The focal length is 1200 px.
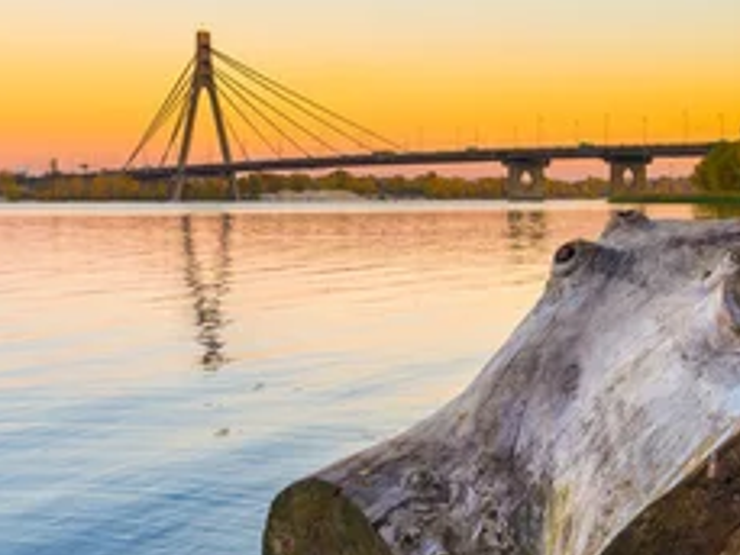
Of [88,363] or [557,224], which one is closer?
[88,363]

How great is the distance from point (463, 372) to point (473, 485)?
7289mm

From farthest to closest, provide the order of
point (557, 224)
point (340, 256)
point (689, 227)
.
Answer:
1. point (557, 224)
2. point (340, 256)
3. point (689, 227)

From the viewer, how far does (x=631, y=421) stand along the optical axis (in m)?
2.16

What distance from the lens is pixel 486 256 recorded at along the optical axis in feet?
91.7

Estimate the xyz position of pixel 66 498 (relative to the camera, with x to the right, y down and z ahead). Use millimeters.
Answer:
(-1568, 1154, 6349)

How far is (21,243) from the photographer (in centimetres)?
3670

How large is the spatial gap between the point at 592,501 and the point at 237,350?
10.1 metres

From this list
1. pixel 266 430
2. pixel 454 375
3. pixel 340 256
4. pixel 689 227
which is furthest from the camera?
pixel 340 256

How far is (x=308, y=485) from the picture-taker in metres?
2.78

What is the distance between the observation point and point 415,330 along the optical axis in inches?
519

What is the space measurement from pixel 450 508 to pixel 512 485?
5.8 inches

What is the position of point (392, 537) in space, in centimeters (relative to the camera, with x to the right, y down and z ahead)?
(5, 58, 265)

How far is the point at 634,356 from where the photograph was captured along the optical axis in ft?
8.05

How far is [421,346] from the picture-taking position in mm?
11833

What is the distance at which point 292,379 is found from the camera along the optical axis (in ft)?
33.0

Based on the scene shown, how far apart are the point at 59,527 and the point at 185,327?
8367mm

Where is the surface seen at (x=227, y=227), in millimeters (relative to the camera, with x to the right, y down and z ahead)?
(-5937, -2095, 51434)

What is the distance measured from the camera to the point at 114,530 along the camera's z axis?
5719 mm

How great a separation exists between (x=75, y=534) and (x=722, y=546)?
438cm

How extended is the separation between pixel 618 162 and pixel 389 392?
2779 inches

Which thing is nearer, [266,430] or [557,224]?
[266,430]
